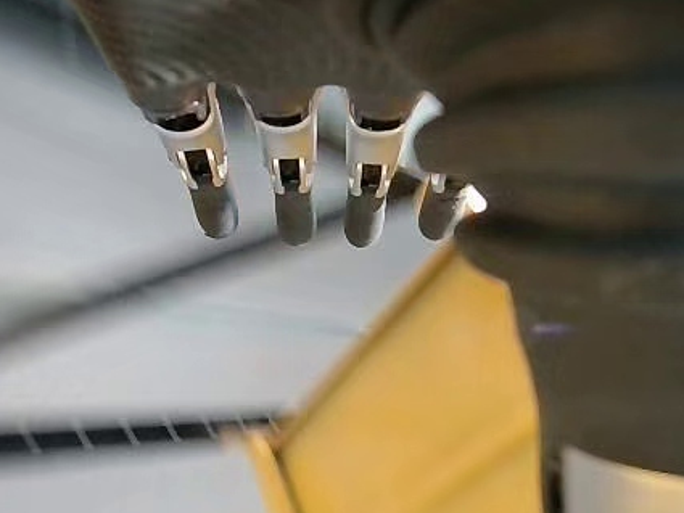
| measured distance the surface at (490, 63) to the surface at (655, 314) (inches) | 1.2 |
| the surface at (570, 168) distance from lens (inches) | 2.0 |
| the surface at (525, 346) distance from viewpoint (inches) | 2.7 |
| nearest pick (the surface at (372, 63), the surface at (461, 63)) | surface at (461, 63) |
| the surface at (655, 314) depth (inches) | 2.1 |
